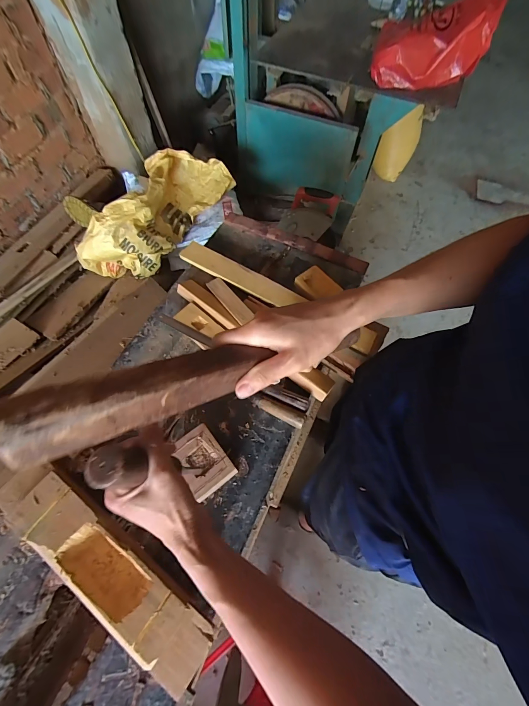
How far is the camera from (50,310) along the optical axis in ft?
3.92

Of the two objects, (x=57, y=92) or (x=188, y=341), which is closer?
(x=188, y=341)

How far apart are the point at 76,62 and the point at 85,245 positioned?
0.65 m

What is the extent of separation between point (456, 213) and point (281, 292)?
1.66 meters

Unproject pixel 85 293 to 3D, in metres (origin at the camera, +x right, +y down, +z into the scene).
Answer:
(-0.707, -0.233, 1.212)

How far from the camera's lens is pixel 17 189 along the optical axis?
117.4 centimetres

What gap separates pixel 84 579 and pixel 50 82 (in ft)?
5.20

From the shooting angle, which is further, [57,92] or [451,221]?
[451,221]

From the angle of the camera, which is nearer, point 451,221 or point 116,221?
point 116,221

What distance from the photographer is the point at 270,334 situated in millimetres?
284

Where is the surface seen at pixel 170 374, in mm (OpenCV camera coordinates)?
(-80, 18, 261)

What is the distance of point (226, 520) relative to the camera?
20.44 inches

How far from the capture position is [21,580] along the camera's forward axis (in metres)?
0.48

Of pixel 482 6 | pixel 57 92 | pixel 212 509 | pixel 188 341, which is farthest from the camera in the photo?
pixel 57 92

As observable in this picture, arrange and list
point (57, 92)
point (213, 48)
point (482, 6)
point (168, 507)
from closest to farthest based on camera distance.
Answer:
point (168, 507) < point (482, 6) < point (57, 92) < point (213, 48)

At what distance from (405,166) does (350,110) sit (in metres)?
0.72

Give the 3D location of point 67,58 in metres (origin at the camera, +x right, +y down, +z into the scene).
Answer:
(-0.698, -1.045, 1.091)

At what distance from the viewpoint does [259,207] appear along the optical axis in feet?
5.60

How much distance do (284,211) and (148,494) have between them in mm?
1566

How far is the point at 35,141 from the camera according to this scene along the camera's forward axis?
1166mm

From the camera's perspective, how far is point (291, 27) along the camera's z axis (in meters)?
1.17

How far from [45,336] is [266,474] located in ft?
3.40

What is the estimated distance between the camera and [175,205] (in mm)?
1290
